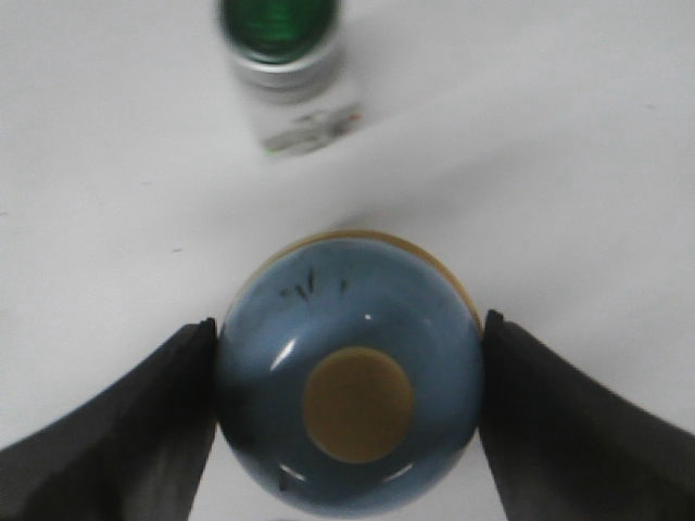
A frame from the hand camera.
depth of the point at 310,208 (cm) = 19
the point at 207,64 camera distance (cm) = 19
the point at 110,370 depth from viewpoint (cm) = 18
